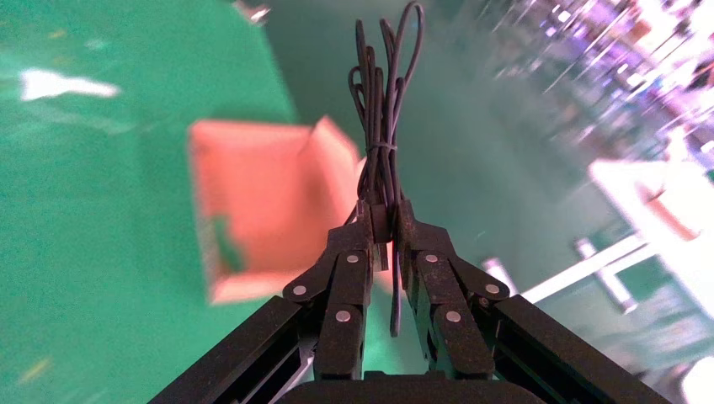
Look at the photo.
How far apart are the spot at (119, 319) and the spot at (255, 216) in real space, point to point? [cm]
19.9 cm
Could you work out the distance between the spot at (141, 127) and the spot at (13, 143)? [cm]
13.6 cm
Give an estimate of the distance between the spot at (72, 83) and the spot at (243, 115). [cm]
23.0 cm
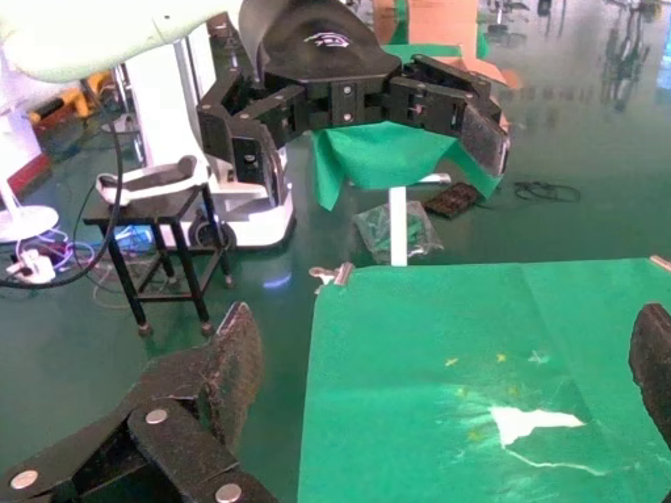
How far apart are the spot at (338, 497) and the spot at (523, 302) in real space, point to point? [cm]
42.7 cm
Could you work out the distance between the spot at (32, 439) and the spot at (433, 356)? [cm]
136.0 cm
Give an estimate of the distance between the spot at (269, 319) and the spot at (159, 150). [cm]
81.7 cm
